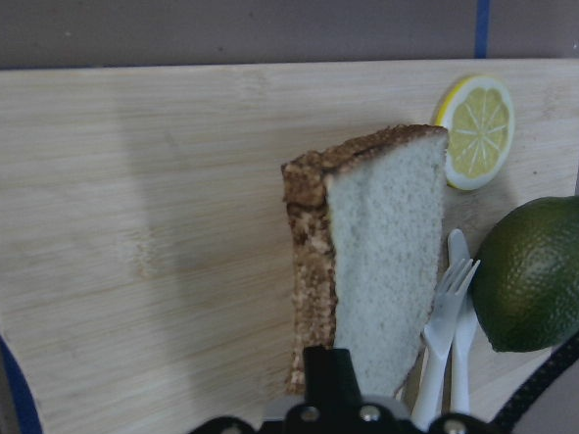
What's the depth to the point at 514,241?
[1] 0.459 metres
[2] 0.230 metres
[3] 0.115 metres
2
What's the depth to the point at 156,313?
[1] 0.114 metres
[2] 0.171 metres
2
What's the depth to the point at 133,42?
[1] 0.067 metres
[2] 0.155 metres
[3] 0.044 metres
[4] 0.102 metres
2
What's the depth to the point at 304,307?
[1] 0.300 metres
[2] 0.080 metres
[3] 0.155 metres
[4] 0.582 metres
3
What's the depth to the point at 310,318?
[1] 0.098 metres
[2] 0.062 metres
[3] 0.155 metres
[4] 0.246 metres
3
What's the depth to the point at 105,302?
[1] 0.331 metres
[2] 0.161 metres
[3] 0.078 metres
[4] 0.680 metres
2
